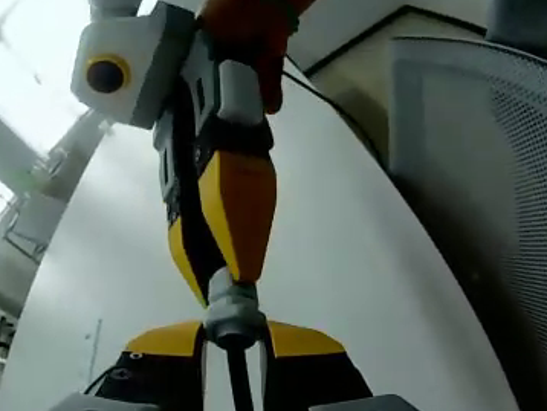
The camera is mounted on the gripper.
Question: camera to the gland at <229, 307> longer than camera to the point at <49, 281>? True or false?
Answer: False

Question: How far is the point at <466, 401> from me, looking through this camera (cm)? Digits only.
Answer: 19.0

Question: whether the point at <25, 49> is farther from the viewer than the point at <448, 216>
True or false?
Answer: True

